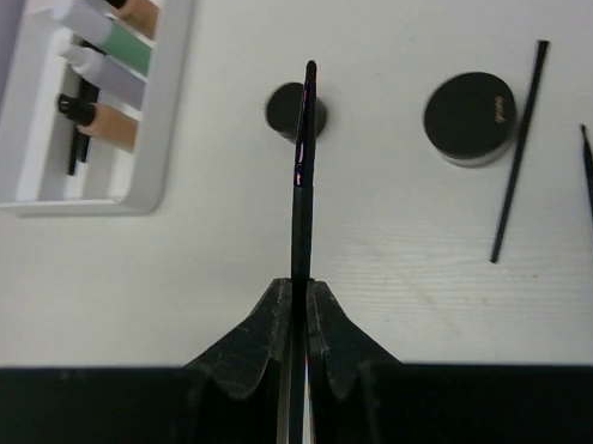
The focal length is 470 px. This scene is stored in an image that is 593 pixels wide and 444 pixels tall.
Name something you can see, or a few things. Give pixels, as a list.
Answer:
- thin black brush (303, 168)
- white tray (64, 200)

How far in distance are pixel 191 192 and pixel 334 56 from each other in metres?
0.187

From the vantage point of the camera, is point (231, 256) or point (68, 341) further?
point (68, 341)

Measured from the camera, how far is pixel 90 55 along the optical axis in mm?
449

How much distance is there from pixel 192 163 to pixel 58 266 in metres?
0.217

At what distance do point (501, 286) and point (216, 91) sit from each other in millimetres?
327

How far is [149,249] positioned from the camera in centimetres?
47.9

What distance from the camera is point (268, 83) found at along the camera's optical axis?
44.8 centimetres

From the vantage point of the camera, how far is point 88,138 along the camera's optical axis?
1.819 ft

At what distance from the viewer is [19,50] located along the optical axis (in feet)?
2.065

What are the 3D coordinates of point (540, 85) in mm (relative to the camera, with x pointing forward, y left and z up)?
(326, -170, 95)

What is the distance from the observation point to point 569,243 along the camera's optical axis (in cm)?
29.6

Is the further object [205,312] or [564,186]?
[205,312]

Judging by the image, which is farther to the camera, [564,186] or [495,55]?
[495,55]

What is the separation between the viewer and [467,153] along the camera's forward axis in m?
0.316

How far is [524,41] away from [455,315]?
0.667 feet

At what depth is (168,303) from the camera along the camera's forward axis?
0.450 metres

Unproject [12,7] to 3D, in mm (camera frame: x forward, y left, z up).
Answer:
(740, 448, 338)
